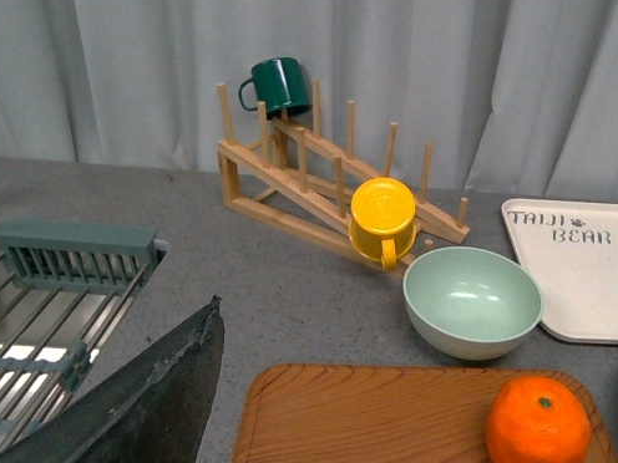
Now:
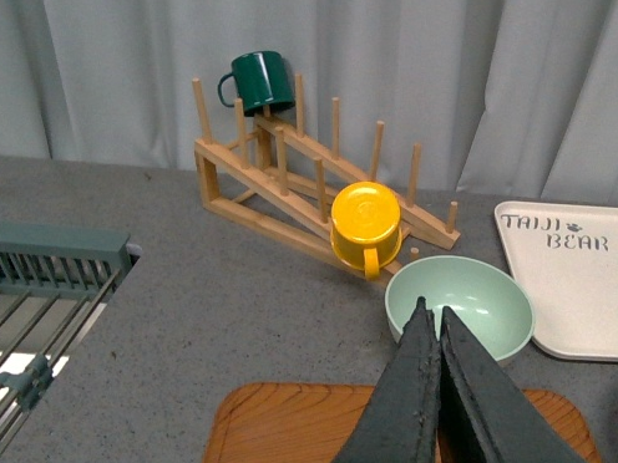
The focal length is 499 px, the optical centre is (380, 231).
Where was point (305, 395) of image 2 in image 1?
[331, 374]
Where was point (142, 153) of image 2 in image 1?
[164, 156]
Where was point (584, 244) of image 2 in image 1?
[588, 238]
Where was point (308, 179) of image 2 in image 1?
[323, 179]
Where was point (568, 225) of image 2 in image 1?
[572, 221]
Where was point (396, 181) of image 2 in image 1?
[408, 180]
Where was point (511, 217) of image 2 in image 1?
[517, 213]
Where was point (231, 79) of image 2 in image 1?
[251, 84]
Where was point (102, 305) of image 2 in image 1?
[131, 298]
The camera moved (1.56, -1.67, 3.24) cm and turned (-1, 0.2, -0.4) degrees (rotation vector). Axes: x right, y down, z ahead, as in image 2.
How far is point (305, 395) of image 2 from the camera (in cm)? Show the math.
In image 1: (331, 374)
Lens distortion: small
Corrected for the turn = (331, 374) rotated by (1, -0.2, 0.4) degrees = (329, 364)
Shift in y = 364 - 395 = -31 px
Pixels from centre = 364 - 231 = 133 px
Depth = (focal length * move down - pixels from centre * move ahead) / shift = (499 * (-1.67) - 133 * 3.24) / (-31) = (-833.33 - 430.92) / (-31) = -1264.25 / (-31) = 40.8 cm
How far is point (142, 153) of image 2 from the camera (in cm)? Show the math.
In image 1: (164, 156)
Lens distortion: small
Corrected for the turn = (164, 156) rotated by (1, -0.2, 0.4) degrees = (162, 145)
Shift in x = 162 - 142 = 20 px
Pixels from centre = 162 - 380 = -218 px
Depth = (focal length * move right - pixels from centre * move ahead) / shift = (499 * 1.56 - (-218) * 3.24) / 20 = (778.44 - (-706.32)) / 20 = 1484.76 / 20 = 74.2 cm
